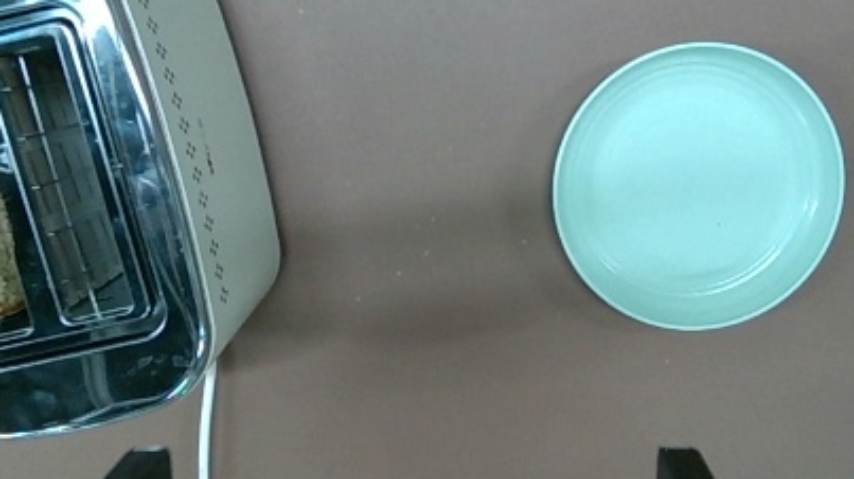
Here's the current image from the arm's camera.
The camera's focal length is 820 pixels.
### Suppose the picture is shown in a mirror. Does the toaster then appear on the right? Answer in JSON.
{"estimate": "yes"}

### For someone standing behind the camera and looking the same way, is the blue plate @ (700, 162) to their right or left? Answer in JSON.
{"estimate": "right"}

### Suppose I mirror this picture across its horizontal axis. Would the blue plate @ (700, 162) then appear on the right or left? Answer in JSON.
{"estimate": "right"}

